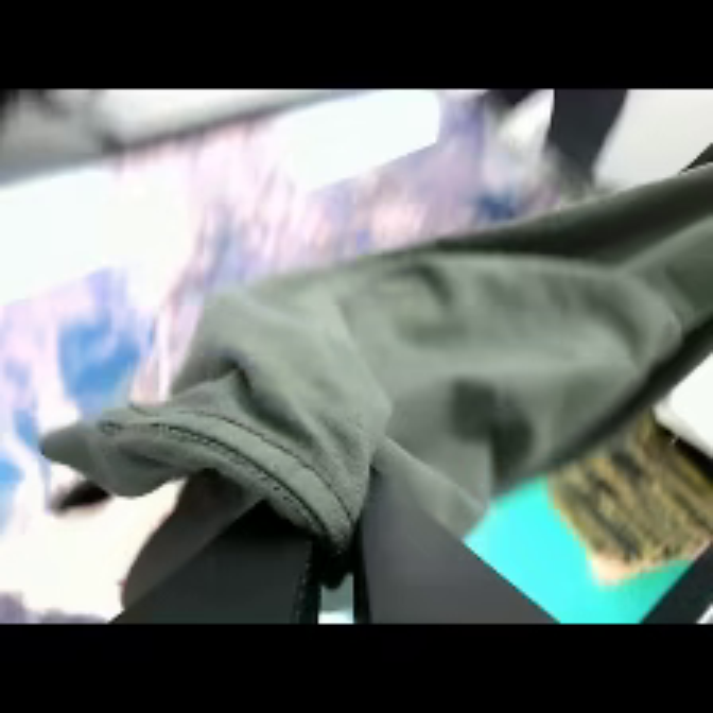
is the camera less than 200cm away from the spot at pixel (x=116, y=310)
Answer:
Yes.
Could you work out the distance between the spot at pixel (x=526, y=517) and the spot at pixel (x=679, y=440)? (in centimeters) Just the number.
Answer:
25.6
At what distance from the camera does the spot at pixel (x=571, y=561) appear? (in centimeters) Just the number.
Answer:
79.5
Report the depth value at the spot at pixel (x=692, y=520). (in centimeters) Just the number.
Answer:
86.3
How far back from the lens is the spot at pixel (x=705, y=580)? (in centimeters) Just the number.
Answer:
82.1
From the spot at pixel (x=692, y=520), how far is the spot at pixel (x=647, y=529)? (in centimeters) Just the number.
Answer:
6.4
distance camera the spot at pixel (x=647, y=529)
(in centimeters) Just the number.
Answer:
84.0
From where this photo was taken, how far away is the spot at pixel (x=679, y=440)? (in centimeters) Just the number.
Answer:
93.3
